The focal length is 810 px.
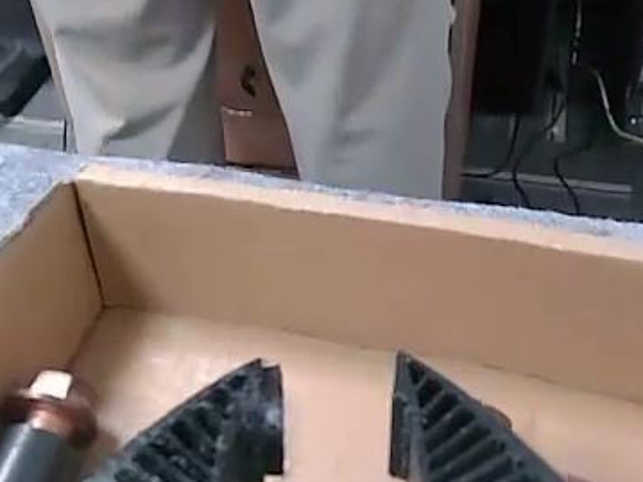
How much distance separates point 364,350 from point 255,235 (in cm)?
3.7

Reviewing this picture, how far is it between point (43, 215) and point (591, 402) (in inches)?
5.02

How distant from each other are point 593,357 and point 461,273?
34 millimetres

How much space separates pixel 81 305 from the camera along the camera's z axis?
0.646 ft

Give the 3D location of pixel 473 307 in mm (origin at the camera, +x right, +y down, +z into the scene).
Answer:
(33, 15, 177)

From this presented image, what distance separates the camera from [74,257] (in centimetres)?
19.3

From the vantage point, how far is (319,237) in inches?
7.08

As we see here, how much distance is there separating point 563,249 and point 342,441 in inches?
2.50

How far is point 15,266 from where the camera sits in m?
0.173

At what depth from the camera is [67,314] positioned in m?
0.191

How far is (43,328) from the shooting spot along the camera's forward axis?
18.3 centimetres

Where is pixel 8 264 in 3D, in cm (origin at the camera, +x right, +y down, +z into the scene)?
(-6.4, 0.5, 17.1)

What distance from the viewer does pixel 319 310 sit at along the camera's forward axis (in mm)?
190

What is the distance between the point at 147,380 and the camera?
0.193 meters

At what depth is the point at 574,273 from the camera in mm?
166

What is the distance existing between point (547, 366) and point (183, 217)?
3.49 inches

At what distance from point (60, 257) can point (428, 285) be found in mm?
84

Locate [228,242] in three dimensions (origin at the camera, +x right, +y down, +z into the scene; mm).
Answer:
(-21, 0, 188)
